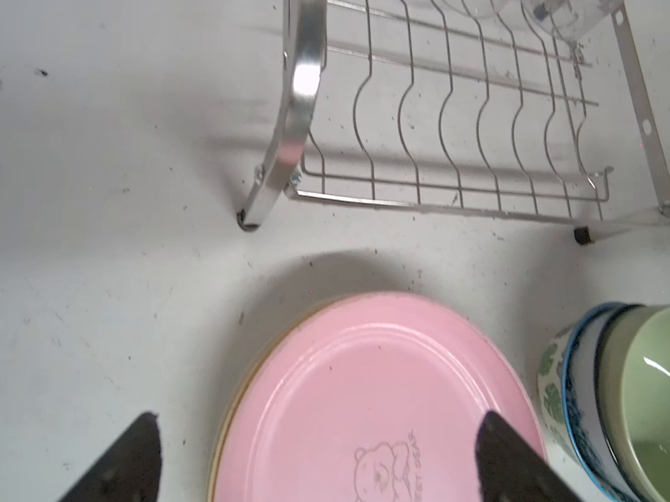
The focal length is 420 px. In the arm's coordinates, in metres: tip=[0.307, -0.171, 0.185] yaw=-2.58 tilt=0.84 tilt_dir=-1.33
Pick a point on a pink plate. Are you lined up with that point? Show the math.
Pink plate: pixel (344, 477)
Where the gripper would land if it went straight down: (214, 375)
Offset right in the picture ≈ 0.074 m
Offset up in the picture ≈ -0.051 m
Picture right, in the arm's axes = (cos(yaw), sin(yaw)) = (cos(-2.58), sin(-2.58)) = (-0.846, -0.533)
Picture up, in the arm's axes = (-sin(yaw), cos(yaw)) = (0.533, -0.846)
Move = offset right * picture right + offset up * picture up = 0.074 * (-0.846, -0.533) + (-0.051) * (0.533, -0.846) = (-0.090, 0.004) m
New position = tip + move = (0.307, -0.171) + (-0.090, 0.004) = (0.217, -0.167) m
Length of the move = sqrt((-0.090)^2 + 0.004^2) = 0.090 m
Lined up (within 0.02 m)? 0.090 >= 0.02, so no
